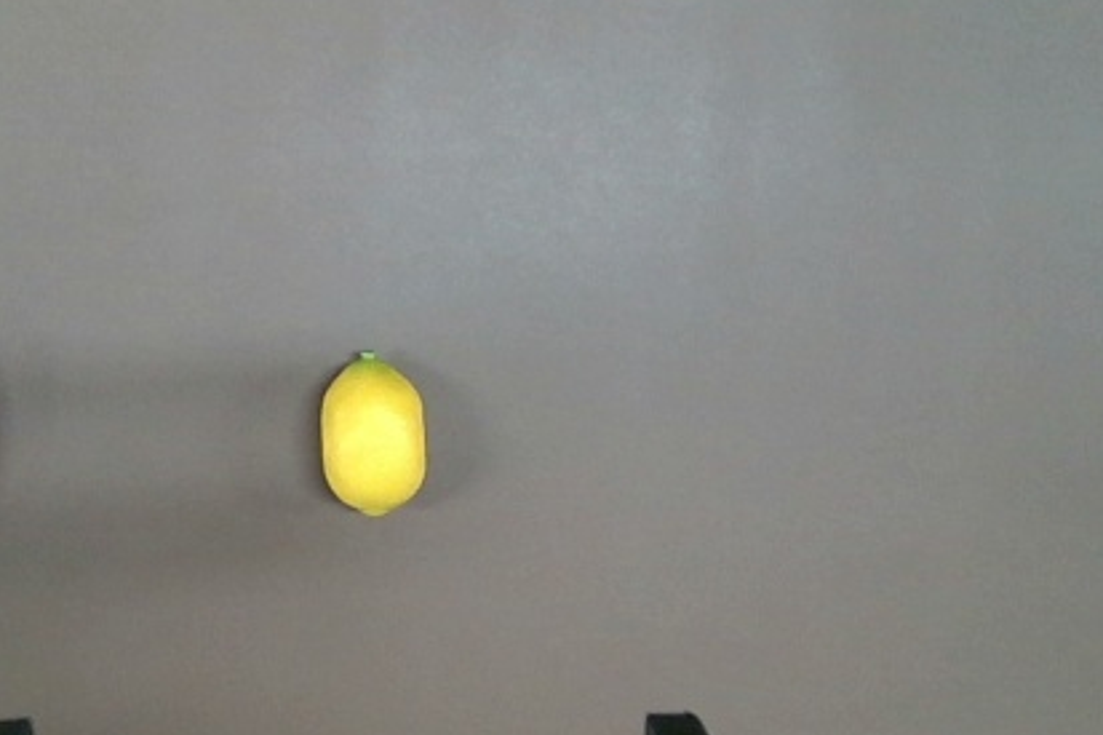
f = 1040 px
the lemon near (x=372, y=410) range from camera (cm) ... 56.8
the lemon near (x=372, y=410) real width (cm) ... 5.7
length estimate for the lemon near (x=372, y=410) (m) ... 0.089
